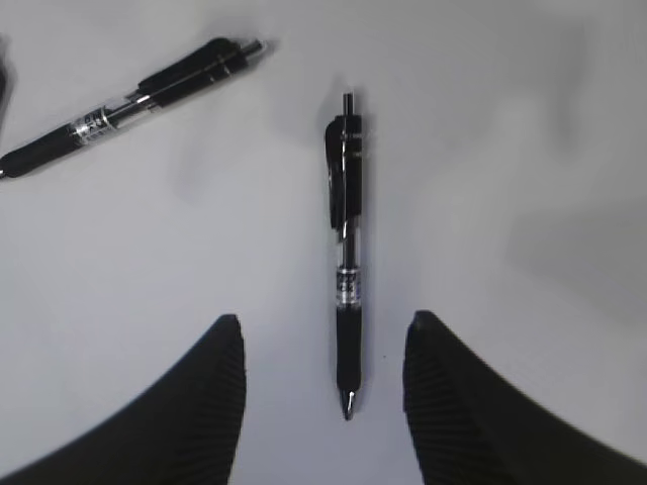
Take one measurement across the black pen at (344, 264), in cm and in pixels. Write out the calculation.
Real span ≈ 14.9 cm
Edges: (344, 93), (344, 416)
Span in the image = 416 - 93 = 323 px
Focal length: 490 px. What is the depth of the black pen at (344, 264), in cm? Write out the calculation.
Distance from the camera = focal length × real span / span in the image = 490 × 14.9 / 323 = 22.6 cm
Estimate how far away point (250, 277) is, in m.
0.234
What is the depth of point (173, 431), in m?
0.071
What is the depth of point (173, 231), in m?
0.235
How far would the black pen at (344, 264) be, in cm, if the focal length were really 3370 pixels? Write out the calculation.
Distance from the camera = focal length × real span / span in the image = 3370 × 14.9 / 323 = 155.5 cm
